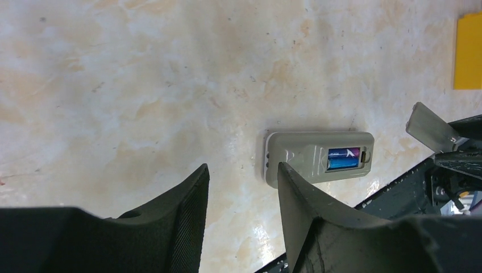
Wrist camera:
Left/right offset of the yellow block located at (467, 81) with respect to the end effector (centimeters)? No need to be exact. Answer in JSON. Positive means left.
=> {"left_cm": -31}
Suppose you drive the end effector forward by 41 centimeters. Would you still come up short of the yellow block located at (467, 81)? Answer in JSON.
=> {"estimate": false}
